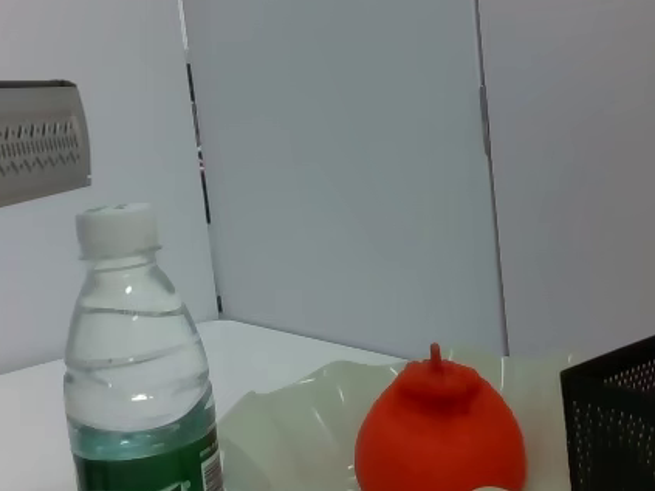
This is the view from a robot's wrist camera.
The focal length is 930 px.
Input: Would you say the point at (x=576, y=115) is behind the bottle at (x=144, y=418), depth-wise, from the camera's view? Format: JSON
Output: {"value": true}
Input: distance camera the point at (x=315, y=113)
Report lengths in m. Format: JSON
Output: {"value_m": 0.804}
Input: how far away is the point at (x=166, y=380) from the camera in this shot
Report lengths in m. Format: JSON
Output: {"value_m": 0.382}
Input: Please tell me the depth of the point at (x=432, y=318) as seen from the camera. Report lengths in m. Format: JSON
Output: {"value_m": 0.732}
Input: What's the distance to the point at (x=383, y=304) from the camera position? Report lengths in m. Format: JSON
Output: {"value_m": 0.778}
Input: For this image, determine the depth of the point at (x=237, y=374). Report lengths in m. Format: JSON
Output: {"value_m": 0.777}
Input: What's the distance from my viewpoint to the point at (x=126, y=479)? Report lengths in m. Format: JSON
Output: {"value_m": 0.376}
